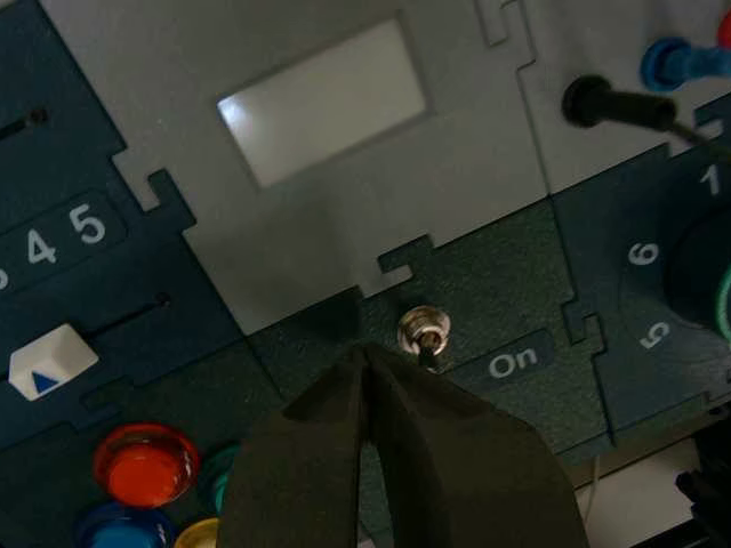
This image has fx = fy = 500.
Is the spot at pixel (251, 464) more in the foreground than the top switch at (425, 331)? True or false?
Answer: true
